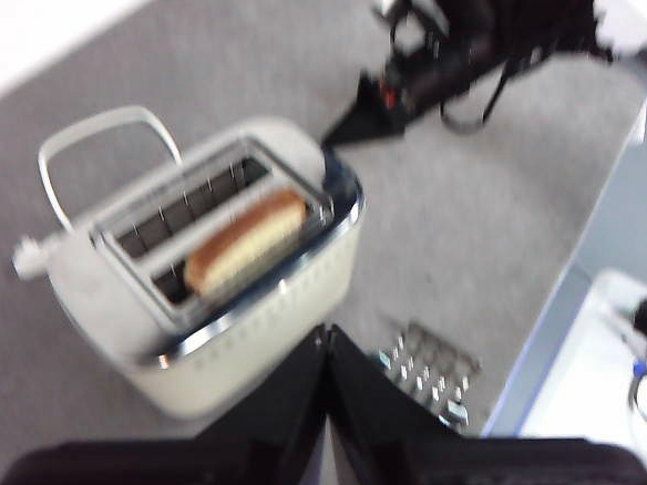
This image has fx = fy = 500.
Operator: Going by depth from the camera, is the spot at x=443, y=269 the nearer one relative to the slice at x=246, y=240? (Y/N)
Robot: N
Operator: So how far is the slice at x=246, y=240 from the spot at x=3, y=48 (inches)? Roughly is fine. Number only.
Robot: 22
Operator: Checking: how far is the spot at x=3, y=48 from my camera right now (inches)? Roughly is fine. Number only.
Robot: 27
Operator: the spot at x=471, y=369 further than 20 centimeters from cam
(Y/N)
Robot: Y
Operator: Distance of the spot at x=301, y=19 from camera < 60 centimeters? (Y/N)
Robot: N
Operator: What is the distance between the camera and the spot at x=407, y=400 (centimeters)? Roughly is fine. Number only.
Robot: 9
